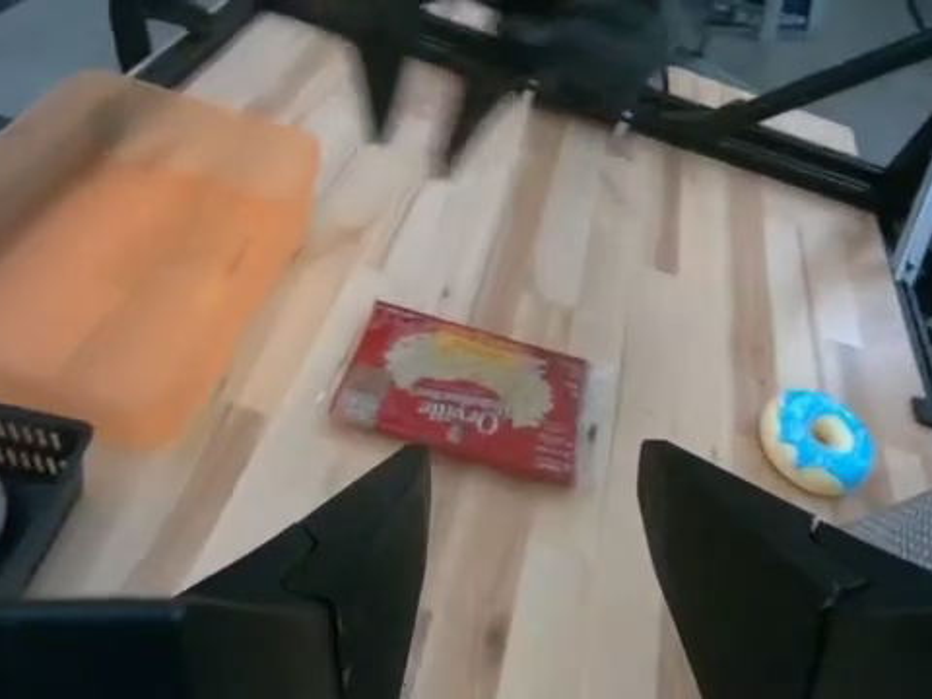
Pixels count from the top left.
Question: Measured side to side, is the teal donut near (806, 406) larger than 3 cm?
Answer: yes

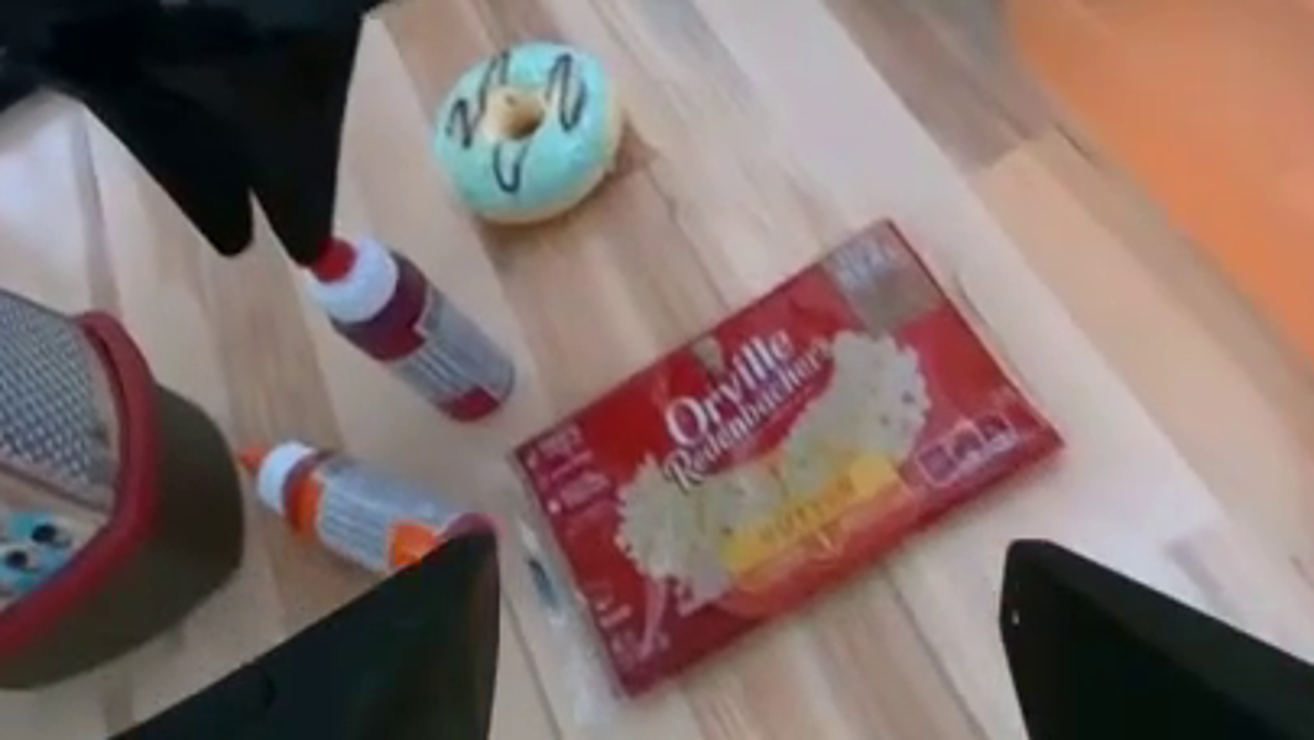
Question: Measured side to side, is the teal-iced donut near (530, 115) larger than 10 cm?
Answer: no

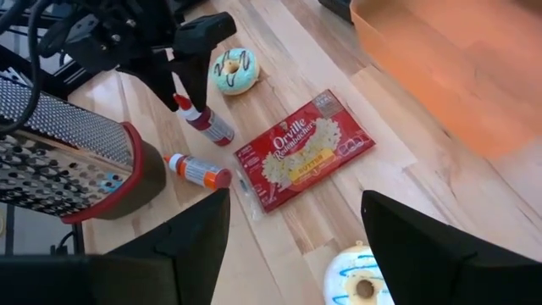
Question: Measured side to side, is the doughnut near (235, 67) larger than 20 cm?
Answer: no

